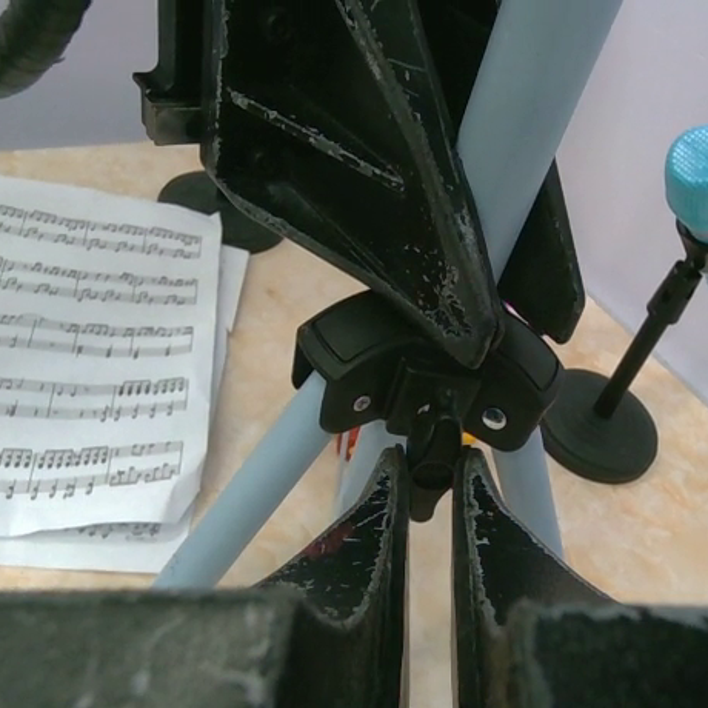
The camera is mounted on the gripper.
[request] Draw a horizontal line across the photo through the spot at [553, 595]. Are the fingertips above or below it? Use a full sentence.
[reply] In the photo, the fingertips are above the spot at [553, 595].
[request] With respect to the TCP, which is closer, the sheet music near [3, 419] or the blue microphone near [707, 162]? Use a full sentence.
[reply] Of the sheet music near [3, 419] and the blue microphone near [707, 162], the one closer to the gripper's fingertips is the blue microphone.
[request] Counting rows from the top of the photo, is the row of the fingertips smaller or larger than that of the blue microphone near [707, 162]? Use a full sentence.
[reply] The row number is larger for the fingertips.
